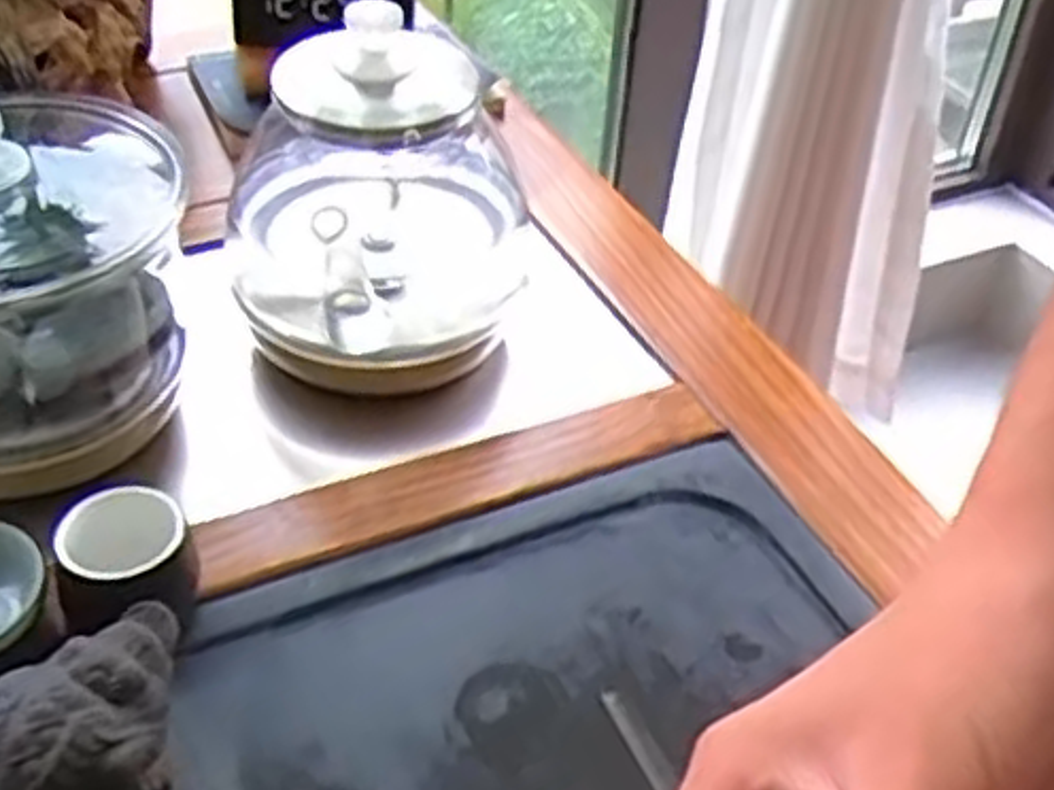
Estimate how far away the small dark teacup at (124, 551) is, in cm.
46.2
